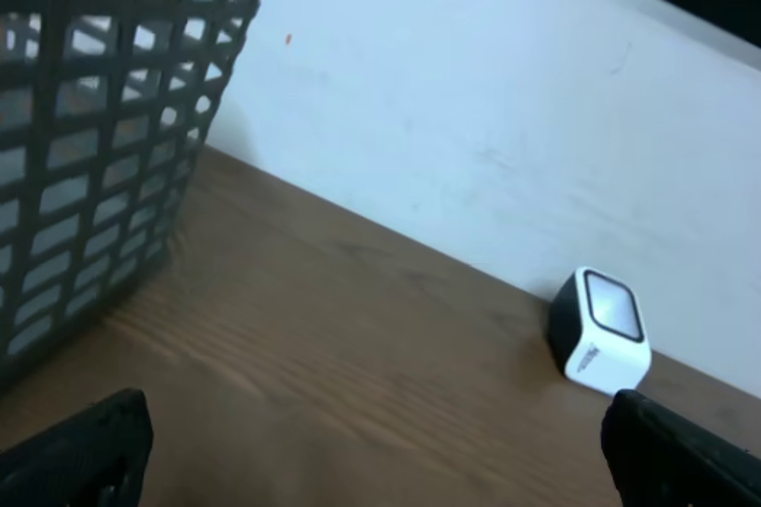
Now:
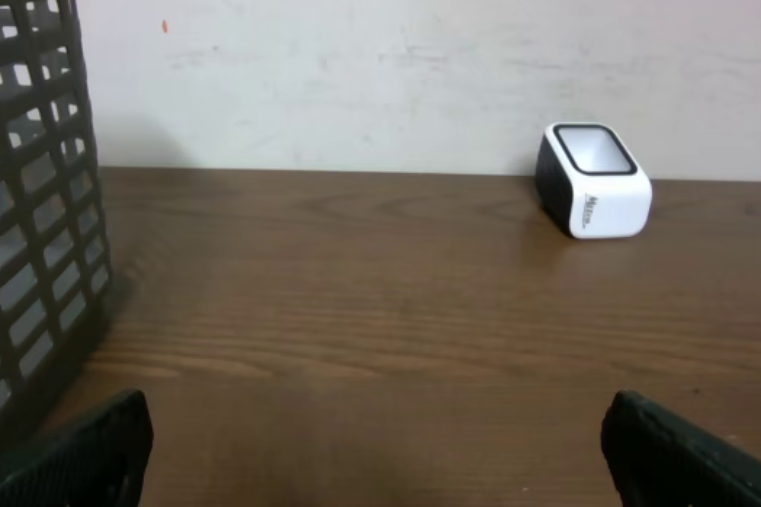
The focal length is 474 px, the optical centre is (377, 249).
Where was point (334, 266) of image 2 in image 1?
[349, 315]
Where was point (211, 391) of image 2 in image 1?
[207, 391]
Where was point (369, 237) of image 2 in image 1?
[387, 300]
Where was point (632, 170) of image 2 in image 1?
[639, 339]
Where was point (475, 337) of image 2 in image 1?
[451, 436]
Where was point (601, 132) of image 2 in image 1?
[624, 293]
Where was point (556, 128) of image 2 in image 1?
[587, 272]
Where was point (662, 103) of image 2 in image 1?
[684, 287]
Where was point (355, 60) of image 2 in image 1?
[436, 138]
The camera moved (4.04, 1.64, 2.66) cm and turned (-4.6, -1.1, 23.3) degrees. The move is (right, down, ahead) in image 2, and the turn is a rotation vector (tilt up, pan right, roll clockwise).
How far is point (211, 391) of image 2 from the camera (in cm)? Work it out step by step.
Same point in image 1: (207, 391)
Lens distortion: small
Without the rotation = (207, 391) rotated by (4.6, 1.1, -23.3) degrees = (281, 402)
Parallax in x = 281 - 211 = 70 px
Pixels from centre = 281 - 377 = -96 px
Depth = (focal length * move right - pixels from centre * move ahead) / parallax = (474 * 4.04 - (-96) * 2.66) / 70 = (1914.96 - (-255.36)) / 70 = 2170.32 / 70 = 31.0 cm
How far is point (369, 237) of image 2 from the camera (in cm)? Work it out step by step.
Same point in image 1: (387, 300)
Lens distortion: small
Without the rotation = (387, 300) rotated by (4.6, 1.1, -23.3) degrees = (407, 253)
Parallax in x = 407 - 369 = 38 px
Pixels from centre = 407 - 377 = 30 px
Depth = (focal length * move right - pixels from centre * move ahead) / parallax = (474 * 4.04 - 30 * 2.66) / 38 = (1914.96 - 79.8) / 38 = 1835.16 / 38 = 48.3 cm
